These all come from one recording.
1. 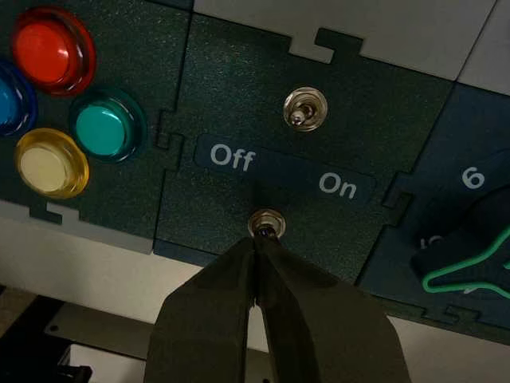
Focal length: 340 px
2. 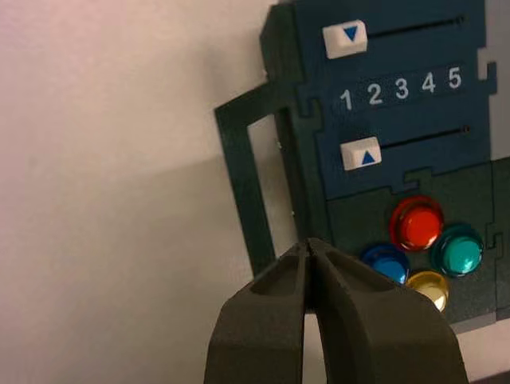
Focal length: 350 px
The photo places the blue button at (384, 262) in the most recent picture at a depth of 0.189 metres.
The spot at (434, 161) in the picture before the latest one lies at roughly 0.140 metres from the camera.
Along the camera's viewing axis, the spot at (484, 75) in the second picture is 0.178 metres out.
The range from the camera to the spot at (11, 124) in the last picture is 0.248 metres.
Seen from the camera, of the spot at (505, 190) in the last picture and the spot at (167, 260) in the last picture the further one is the spot at (167, 260) in the last picture.
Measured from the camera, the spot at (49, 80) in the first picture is 0.124 metres away.
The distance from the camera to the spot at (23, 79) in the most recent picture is 0.241 metres.
